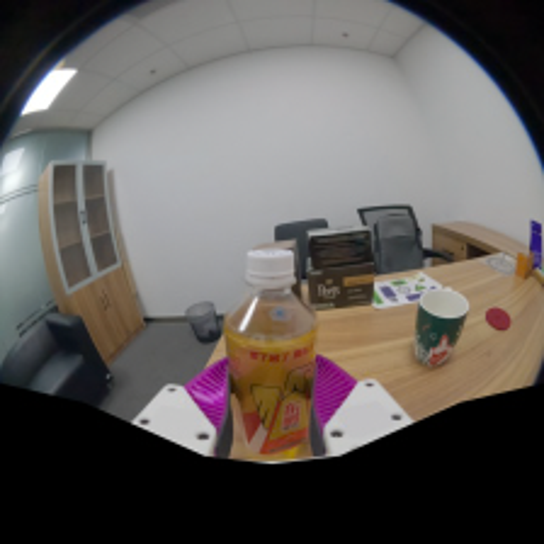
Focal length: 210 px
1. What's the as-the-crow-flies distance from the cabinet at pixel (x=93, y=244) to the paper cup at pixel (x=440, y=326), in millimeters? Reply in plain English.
As the crow flies, the cabinet at pixel (x=93, y=244) to the paper cup at pixel (x=440, y=326) is 2346 mm.
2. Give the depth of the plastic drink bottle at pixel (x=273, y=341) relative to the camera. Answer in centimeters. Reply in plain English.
The distance from the camera to the plastic drink bottle at pixel (x=273, y=341) is 10 cm.
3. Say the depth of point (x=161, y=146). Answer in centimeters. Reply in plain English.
In this image, the depth of point (x=161, y=146) is roughly 145 cm.
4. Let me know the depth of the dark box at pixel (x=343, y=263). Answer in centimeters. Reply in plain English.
Along the camera's viewing axis, the dark box at pixel (x=343, y=263) is 43 cm out.
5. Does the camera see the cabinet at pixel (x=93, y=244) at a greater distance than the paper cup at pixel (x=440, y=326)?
yes
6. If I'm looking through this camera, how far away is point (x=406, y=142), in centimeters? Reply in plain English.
In camera coordinates, point (x=406, y=142) has a depth of 124 cm.
